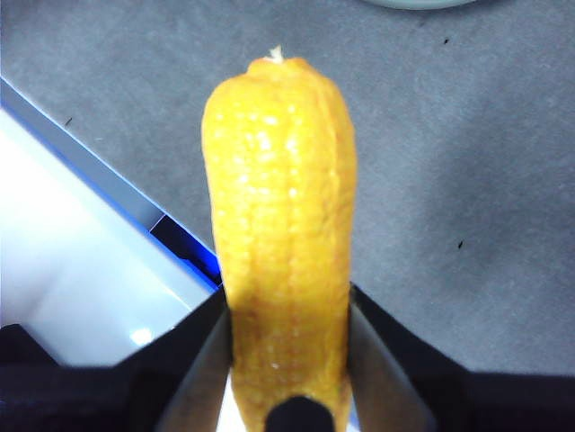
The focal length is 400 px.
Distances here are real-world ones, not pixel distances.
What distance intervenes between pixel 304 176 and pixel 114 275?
11.82 inches

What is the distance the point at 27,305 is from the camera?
1.147 ft

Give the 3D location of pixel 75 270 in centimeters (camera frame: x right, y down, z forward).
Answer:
(-18.7, 4.8, 34.9)

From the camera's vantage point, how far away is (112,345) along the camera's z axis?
0.340 metres

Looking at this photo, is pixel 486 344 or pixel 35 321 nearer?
pixel 486 344

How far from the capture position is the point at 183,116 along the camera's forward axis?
354 millimetres

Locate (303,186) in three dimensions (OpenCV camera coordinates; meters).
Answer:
(0.002, -0.007, 0.095)

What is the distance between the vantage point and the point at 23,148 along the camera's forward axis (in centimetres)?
36.5

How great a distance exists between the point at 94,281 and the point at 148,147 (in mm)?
123

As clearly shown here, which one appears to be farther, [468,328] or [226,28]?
[226,28]

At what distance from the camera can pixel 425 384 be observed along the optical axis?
7.3 centimetres

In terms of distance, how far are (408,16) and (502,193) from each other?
165 millimetres

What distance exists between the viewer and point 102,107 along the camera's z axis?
36.3 centimetres

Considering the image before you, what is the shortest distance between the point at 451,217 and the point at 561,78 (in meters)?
0.140

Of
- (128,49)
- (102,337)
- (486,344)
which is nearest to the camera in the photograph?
(486,344)

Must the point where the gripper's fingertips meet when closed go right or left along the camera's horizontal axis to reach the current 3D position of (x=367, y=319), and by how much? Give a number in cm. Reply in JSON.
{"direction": "right", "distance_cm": 1.9}

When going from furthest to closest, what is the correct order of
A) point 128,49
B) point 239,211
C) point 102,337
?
point 128,49 > point 102,337 > point 239,211

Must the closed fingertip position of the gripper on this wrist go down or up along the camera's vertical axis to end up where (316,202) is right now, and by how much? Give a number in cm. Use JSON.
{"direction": "up", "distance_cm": 2.9}

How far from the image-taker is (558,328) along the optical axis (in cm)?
30.8

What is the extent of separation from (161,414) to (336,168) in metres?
0.063

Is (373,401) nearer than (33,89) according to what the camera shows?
Yes

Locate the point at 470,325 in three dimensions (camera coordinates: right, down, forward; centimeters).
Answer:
(13.6, 8.6, 31.5)

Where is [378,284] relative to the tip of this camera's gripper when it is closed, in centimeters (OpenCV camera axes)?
(6.8, 3.0, 19.2)

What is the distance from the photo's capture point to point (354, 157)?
0.106m

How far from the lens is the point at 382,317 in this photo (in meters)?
0.106

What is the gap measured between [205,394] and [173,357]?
0.017 meters

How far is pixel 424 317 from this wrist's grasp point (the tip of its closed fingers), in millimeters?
219
